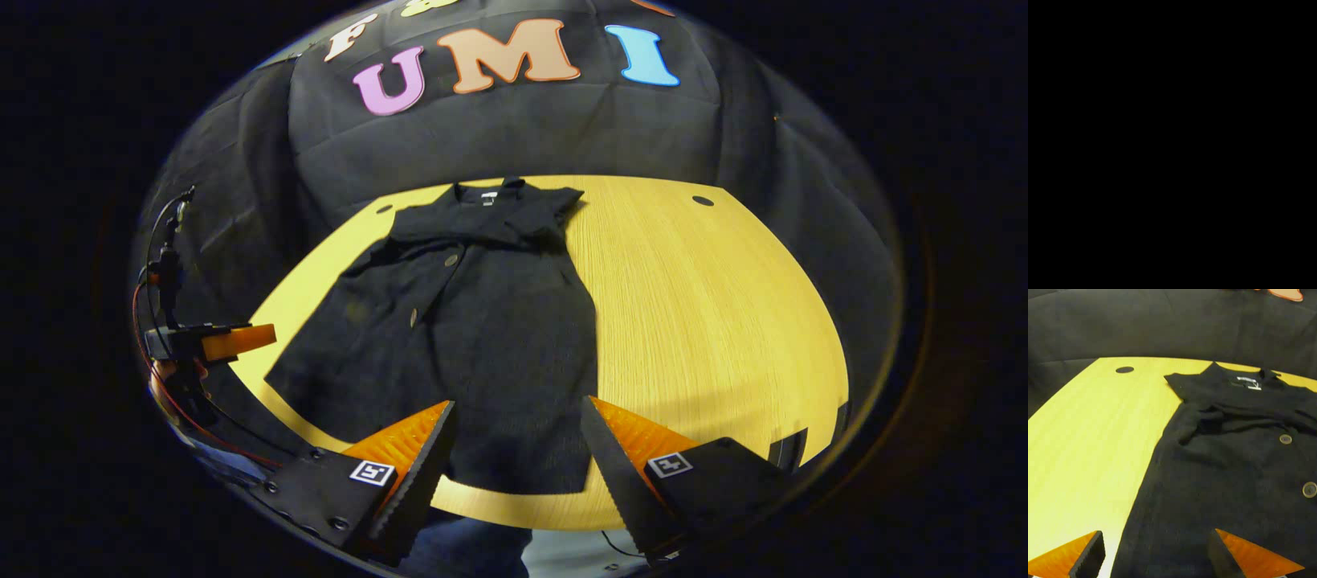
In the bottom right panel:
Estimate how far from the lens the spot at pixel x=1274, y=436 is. 11.7 inches
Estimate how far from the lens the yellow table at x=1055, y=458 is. 10.0 inches
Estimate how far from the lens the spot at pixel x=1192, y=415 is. 12.2 inches
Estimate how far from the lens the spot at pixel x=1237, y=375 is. 19.9 inches
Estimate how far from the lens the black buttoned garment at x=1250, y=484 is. 8.9 inches
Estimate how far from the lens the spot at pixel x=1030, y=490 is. 8.1 inches
